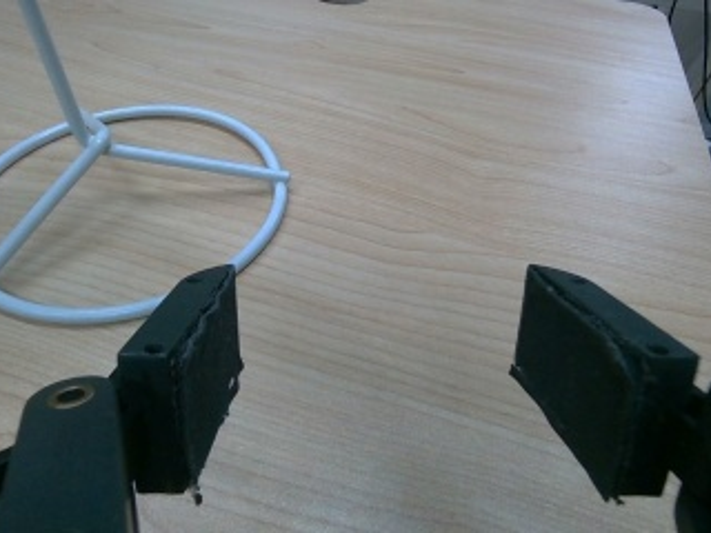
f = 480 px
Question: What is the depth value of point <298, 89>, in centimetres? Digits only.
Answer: 27.5

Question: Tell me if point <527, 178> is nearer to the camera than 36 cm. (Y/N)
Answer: Y

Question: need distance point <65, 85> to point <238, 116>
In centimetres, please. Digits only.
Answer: 9.6

